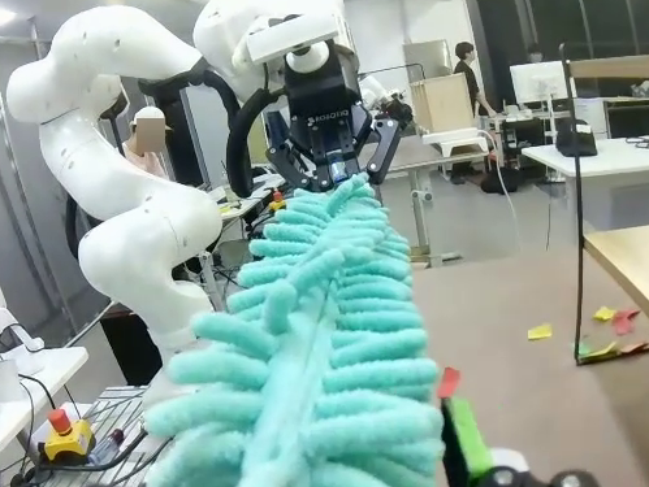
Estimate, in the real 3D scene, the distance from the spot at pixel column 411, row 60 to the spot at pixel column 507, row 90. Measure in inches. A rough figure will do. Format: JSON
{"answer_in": 56}

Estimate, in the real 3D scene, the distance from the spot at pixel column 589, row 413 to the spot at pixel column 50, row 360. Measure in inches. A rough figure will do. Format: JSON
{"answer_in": 40}

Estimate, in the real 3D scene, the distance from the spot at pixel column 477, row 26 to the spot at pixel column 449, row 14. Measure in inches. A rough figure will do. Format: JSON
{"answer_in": 19}

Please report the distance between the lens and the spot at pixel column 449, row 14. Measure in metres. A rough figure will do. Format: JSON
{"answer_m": 5.47}

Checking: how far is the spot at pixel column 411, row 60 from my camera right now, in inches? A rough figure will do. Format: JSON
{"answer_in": 221}

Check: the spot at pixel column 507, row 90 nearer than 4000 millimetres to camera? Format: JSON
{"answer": false}

